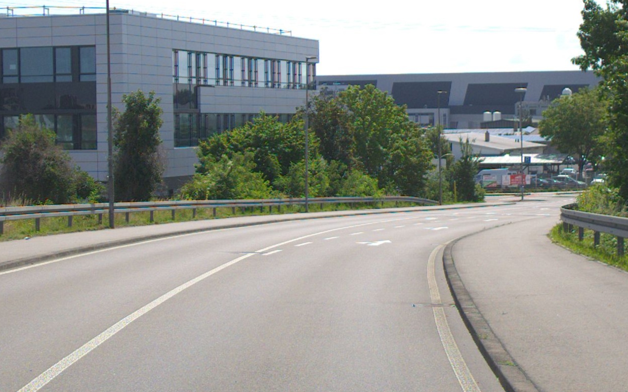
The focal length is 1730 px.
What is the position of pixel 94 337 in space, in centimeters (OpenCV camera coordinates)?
(-198, 127, 1564)

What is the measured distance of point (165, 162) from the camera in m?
71.3

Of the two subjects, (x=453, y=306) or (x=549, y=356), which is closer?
(x=549, y=356)

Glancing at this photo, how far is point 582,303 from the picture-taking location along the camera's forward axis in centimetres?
1898

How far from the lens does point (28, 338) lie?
15.6m

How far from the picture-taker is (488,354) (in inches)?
574

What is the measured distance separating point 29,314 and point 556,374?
7725mm

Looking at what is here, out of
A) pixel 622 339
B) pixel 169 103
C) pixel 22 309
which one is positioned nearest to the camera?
pixel 622 339

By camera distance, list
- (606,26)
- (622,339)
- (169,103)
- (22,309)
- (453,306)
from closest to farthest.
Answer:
(622,339) → (22,309) → (453,306) → (606,26) → (169,103)

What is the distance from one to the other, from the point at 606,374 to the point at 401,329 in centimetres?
479

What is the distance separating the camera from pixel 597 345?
14.3 metres

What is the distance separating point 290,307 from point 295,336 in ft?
11.8

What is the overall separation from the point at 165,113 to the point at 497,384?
59.7 m

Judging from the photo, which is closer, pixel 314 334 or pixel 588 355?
pixel 588 355

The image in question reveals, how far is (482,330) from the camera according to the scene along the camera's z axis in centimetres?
1686

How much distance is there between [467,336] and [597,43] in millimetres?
35822

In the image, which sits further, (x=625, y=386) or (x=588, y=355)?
(x=588, y=355)

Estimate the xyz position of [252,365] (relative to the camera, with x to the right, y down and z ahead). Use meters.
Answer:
(-0.48, 1.32, 13.52)

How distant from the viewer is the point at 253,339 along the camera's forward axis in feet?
51.7

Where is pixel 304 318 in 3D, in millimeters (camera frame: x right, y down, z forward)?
(-103, 1275, 18147)

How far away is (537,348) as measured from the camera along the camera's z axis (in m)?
14.2

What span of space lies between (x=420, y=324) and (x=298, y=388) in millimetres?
5475

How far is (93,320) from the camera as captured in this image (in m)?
17.6
